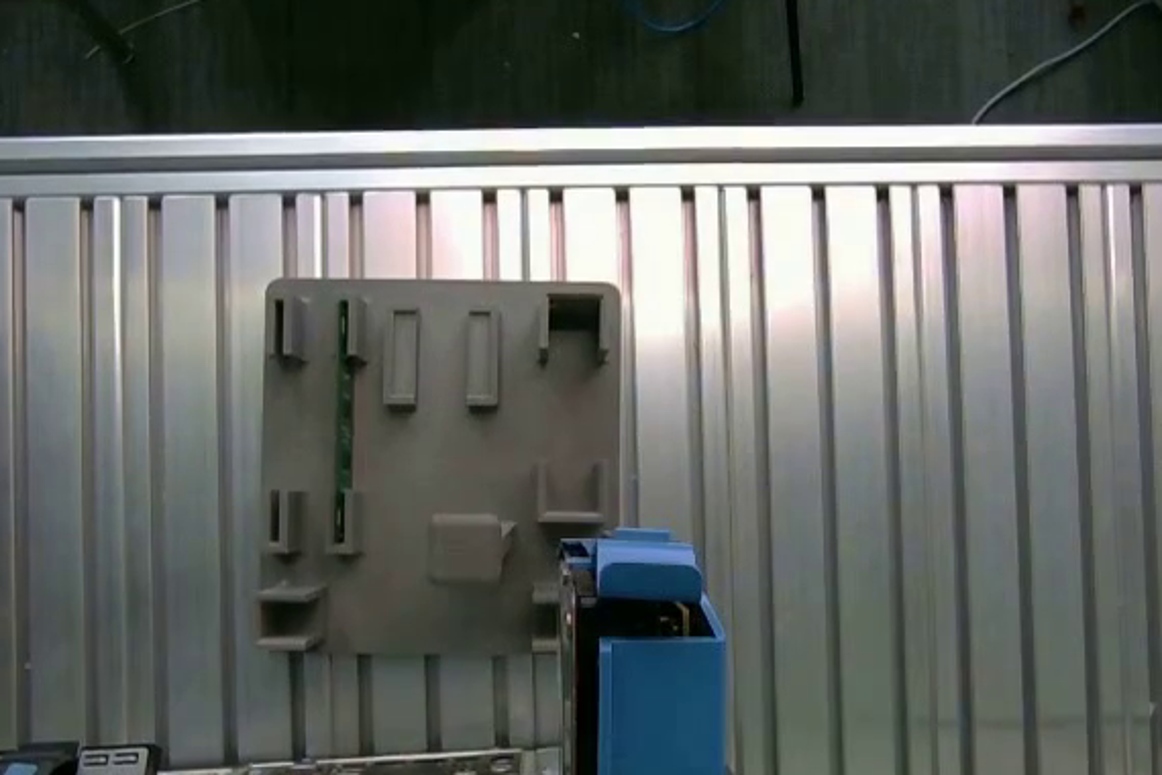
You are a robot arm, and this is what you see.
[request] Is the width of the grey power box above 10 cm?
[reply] yep
